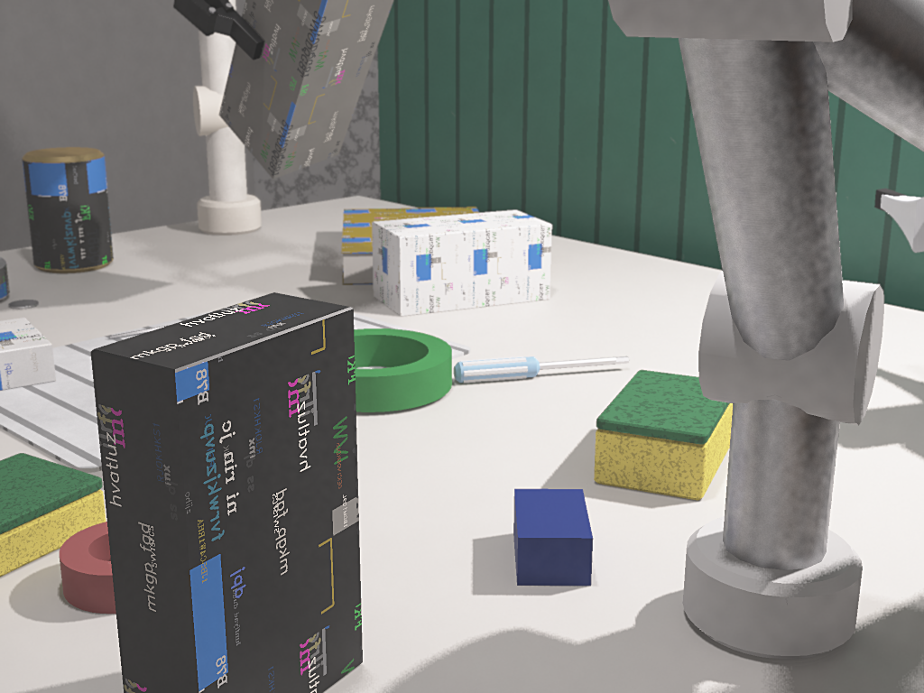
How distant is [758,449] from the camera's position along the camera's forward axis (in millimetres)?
475

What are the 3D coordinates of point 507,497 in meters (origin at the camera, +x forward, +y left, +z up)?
(0.634, -0.025, -0.082)

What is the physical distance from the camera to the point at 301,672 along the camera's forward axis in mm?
446

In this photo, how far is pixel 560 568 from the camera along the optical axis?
1.771ft

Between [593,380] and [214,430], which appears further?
[593,380]

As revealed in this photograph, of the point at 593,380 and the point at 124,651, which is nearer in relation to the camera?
the point at 124,651

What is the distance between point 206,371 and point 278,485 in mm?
60

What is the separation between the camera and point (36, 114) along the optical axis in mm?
3686

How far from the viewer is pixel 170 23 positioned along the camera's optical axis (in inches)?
163.78

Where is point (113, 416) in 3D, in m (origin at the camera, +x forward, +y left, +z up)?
(0.387, 0.115, -0.023)

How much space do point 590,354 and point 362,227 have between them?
0.37 metres

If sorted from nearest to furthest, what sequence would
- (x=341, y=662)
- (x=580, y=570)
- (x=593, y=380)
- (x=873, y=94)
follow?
(x=873, y=94) < (x=341, y=662) < (x=580, y=570) < (x=593, y=380)

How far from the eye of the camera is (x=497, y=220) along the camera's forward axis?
3.335 ft

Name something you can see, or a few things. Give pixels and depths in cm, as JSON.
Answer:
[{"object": "coin", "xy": [23, 304], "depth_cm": 99.7}, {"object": "box", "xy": [234, 499], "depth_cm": 39.7}]

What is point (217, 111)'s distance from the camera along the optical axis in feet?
4.06

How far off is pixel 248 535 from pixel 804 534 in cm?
22.7

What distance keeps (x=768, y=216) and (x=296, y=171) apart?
4.32 m

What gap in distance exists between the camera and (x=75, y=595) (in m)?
0.52
